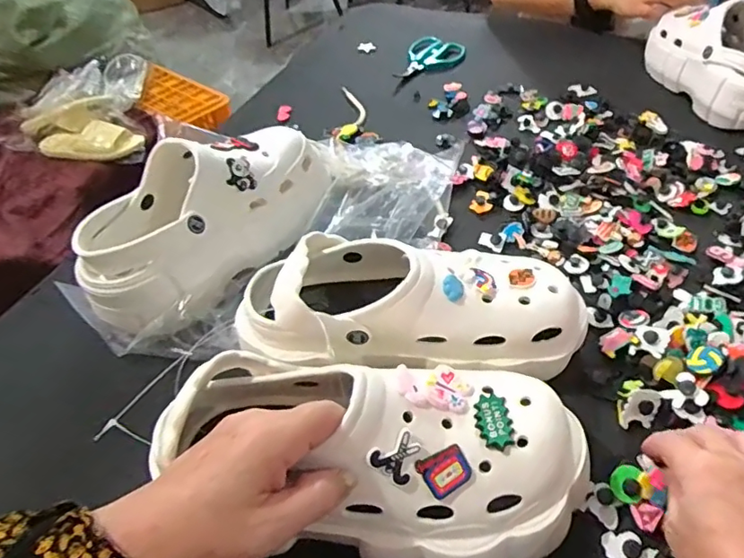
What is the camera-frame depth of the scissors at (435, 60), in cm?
81.3
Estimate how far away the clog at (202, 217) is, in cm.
48.7
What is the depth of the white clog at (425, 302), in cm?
42.2
